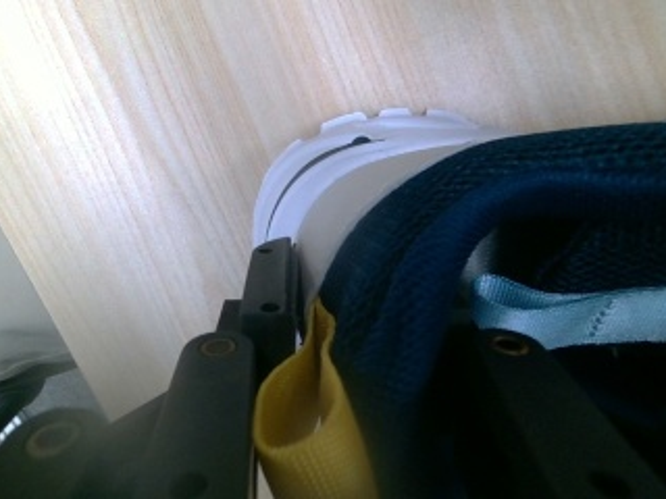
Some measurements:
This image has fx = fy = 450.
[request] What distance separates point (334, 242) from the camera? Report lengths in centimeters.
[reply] 9.5 cm from the camera.
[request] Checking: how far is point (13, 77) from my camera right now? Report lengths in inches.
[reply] It's 5.9 in away.
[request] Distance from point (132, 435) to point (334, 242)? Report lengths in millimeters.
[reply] The distance is about 52 mm.
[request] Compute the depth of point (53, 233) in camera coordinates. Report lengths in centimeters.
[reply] Roughly 16.4 cm from the viewpoint.
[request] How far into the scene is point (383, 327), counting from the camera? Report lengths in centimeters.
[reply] The depth is 7.5 cm.
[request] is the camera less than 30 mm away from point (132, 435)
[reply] No.
